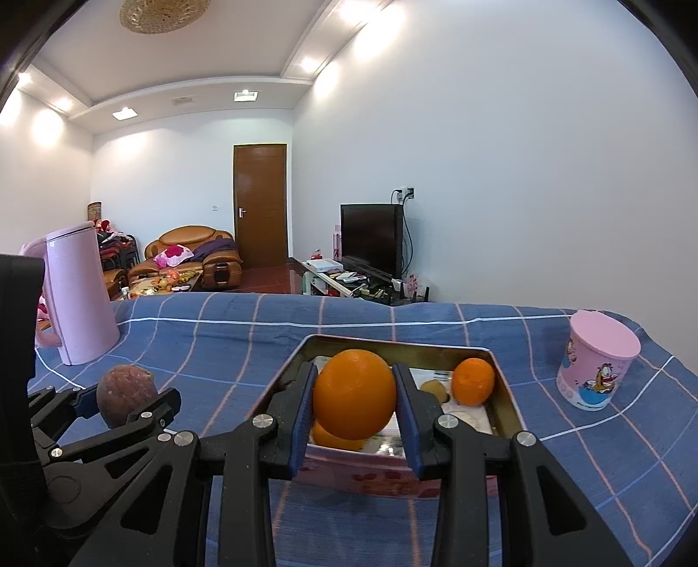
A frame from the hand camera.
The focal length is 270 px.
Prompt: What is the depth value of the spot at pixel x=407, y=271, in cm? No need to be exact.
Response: 171 centimeters

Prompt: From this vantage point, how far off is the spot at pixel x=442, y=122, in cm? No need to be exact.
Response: 120 centimeters

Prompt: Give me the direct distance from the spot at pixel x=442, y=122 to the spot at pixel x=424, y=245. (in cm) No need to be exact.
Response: 76 centimeters

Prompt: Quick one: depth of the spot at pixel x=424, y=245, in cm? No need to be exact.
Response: 154 centimeters

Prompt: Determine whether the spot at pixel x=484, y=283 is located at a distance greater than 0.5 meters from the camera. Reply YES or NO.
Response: YES

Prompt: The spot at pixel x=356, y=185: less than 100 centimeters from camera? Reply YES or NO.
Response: NO

